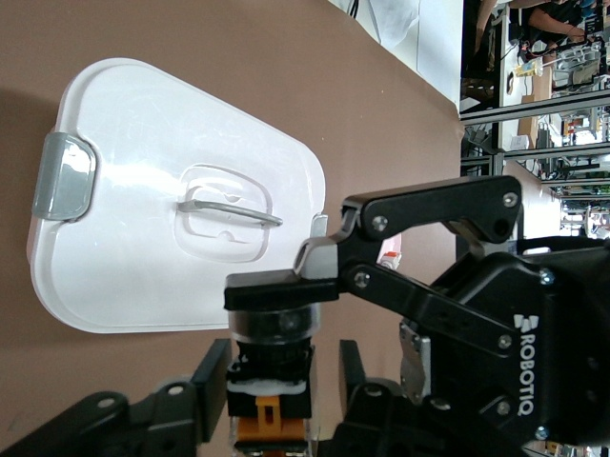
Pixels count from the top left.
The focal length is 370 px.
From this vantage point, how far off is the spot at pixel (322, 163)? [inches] 29.7 inches
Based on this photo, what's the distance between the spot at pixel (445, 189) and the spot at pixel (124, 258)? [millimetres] 270 millimetres
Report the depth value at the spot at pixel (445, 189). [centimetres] 13.7 centimetres
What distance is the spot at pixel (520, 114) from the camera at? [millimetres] 1218 millimetres
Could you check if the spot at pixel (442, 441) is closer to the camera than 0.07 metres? Nope
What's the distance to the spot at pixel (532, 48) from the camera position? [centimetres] 196.7 centimetres
